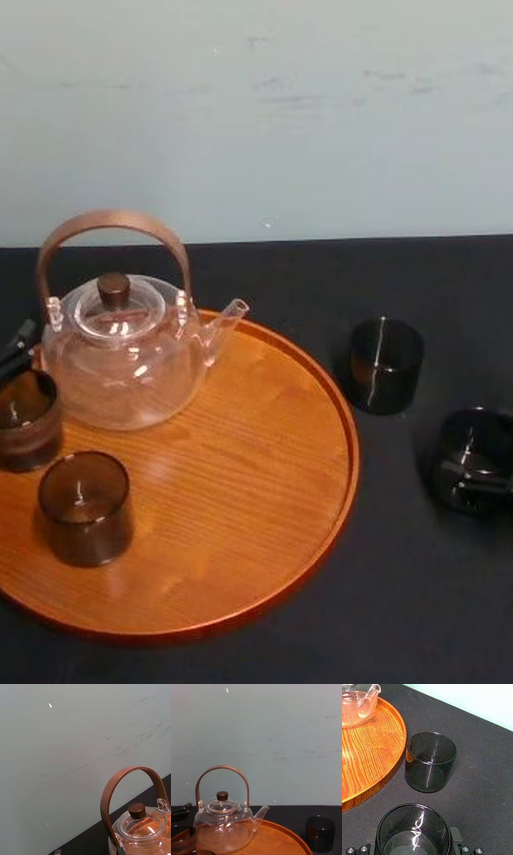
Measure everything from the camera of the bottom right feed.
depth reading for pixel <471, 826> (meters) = 0.239
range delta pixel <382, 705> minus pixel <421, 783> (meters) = 0.149
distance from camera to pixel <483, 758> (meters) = 0.332
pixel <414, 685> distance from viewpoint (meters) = 0.492
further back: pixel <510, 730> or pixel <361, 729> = pixel <510, 730>
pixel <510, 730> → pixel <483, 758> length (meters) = 0.127
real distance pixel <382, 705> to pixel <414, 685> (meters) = 0.134
